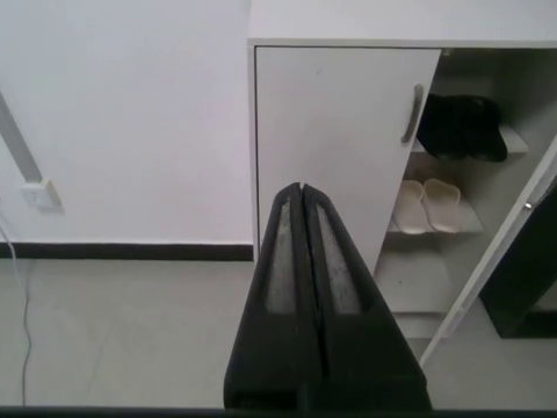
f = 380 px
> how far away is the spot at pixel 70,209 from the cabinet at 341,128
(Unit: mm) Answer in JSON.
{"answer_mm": 819}
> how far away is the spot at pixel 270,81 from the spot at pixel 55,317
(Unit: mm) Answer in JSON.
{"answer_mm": 918}
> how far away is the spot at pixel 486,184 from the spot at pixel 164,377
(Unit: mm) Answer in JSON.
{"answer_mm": 864}
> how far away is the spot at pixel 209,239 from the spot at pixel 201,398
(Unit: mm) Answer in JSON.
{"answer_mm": 429}
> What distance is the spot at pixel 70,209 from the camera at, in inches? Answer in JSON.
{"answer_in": 40.2}
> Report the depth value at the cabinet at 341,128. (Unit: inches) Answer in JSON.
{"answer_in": 21.9}
